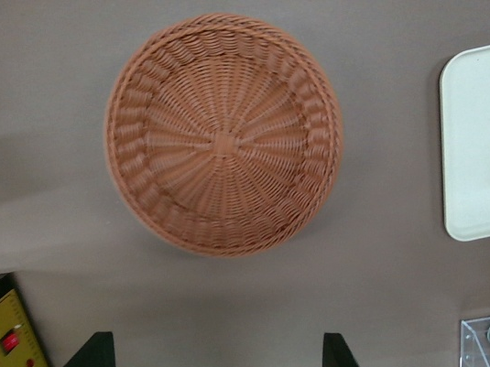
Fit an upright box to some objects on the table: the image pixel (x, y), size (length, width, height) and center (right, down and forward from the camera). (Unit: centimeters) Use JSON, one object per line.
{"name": "round wicker basket", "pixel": [223, 133], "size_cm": [28.2, 28.2, 5.9], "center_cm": [-2.5, -5.0, 47.2]}

